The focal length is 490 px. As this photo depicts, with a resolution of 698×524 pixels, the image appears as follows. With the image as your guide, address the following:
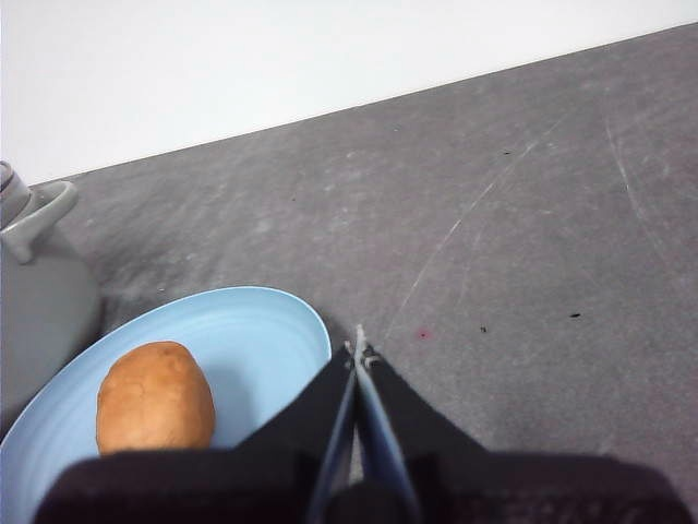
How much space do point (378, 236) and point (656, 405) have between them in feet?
0.792

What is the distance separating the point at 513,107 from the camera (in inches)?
22.74

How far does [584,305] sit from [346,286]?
0.539ft

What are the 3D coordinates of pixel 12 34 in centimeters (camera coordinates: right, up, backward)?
(-50.9, 33.3, -72.0)

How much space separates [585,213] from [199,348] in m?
0.298

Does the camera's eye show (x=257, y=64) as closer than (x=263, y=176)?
No

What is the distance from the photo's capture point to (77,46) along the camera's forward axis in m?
0.730

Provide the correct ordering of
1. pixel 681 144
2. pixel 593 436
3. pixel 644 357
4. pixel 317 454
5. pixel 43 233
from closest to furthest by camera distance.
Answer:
pixel 317 454 < pixel 593 436 < pixel 644 357 < pixel 43 233 < pixel 681 144

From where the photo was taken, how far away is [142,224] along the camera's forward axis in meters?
0.583

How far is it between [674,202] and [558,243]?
0.089 m

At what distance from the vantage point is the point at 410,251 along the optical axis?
1.274 ft

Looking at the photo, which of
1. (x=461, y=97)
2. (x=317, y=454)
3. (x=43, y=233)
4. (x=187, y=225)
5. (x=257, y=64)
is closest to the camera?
(x=317, y=454)

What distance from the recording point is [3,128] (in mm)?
813

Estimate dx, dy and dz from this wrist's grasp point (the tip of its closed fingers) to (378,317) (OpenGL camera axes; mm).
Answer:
(15, -13, -201)

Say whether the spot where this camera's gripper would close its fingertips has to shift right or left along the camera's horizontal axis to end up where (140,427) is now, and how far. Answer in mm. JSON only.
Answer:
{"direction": "left", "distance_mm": 101}

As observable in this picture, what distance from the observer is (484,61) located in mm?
703

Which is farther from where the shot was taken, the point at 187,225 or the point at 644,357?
the point at 187,225

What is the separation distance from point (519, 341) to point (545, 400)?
0.043 meters

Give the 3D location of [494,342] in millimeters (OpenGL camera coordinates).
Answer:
(80, -48, -288)

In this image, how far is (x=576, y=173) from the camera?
419 millimetres

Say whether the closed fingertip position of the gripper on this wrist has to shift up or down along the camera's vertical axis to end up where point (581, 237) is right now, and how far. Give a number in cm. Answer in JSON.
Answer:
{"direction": "up", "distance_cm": 4.2}

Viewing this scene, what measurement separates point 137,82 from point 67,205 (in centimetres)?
51.5

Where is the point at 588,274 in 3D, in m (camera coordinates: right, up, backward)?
(0.146, -0.009, -0.313)

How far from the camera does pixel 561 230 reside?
1.177ft

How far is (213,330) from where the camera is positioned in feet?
1.168

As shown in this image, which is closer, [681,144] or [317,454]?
[317,454]

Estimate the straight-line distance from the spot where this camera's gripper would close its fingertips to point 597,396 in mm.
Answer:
165
